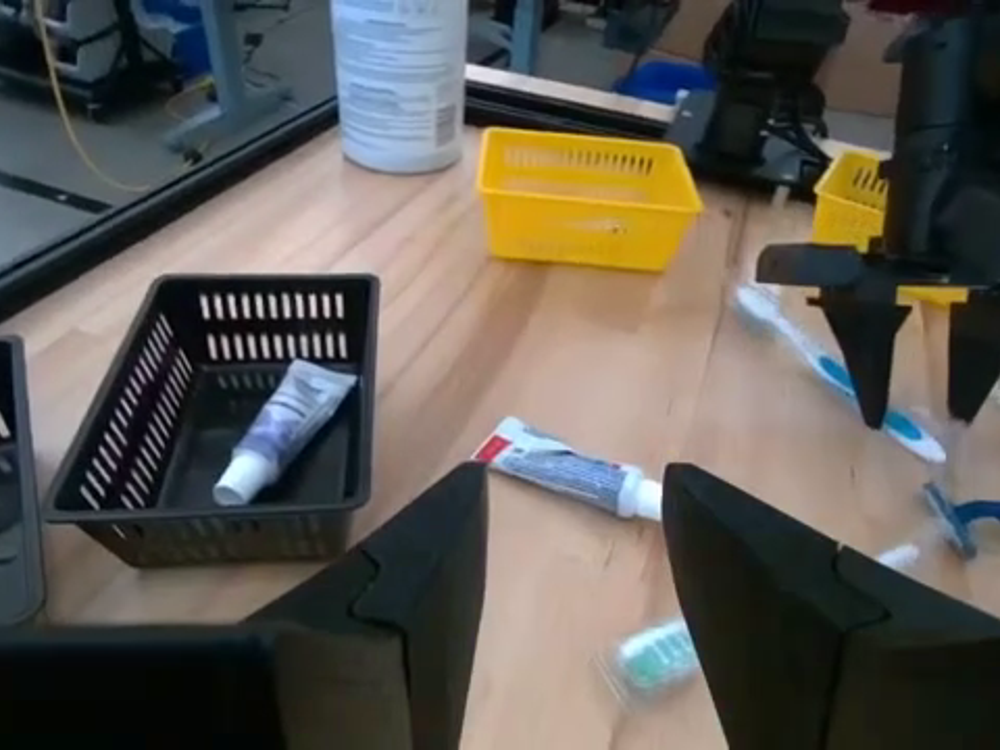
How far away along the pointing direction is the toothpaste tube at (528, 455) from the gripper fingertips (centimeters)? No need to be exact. 20
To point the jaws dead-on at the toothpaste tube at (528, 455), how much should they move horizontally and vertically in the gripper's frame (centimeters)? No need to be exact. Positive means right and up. [-1, -9]
